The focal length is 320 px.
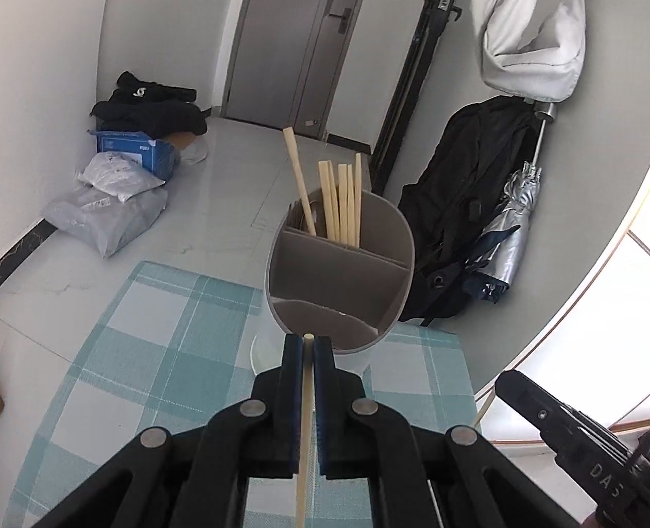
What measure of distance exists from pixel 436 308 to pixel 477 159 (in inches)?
10.86

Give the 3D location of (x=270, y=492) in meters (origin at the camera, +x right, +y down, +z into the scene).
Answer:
(-0.041, 0.184, 0.205)

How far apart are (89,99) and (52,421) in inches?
46.32

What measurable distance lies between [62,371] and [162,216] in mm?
718

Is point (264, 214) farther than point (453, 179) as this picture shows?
Yes

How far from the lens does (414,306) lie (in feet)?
1.798

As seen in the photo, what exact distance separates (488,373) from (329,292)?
13.63 inches

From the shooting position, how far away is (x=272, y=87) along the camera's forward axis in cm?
213.0

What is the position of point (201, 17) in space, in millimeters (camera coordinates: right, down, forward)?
(-720, -1514, 1389)

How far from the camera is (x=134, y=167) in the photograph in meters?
0.999

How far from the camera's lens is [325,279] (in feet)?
0.843

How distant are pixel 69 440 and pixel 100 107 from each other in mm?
1169

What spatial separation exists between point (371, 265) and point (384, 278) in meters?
0.016

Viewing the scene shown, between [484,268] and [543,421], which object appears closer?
[543,421]

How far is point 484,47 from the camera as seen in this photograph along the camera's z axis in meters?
0.323

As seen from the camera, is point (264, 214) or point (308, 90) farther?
point (308, 90)

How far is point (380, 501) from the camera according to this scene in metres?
0.043

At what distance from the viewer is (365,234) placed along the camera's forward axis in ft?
0.882

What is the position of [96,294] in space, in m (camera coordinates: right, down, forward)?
(-0.653, 0.086, 0.739)

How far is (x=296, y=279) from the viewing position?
0.257 m

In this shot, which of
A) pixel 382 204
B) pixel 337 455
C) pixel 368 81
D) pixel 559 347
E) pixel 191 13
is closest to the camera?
pixel 337 455

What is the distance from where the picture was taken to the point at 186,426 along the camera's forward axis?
22.7 centimetres

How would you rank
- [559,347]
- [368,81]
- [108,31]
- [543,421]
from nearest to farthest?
[543,421] → [559,347] → [108,31] → [368,81]
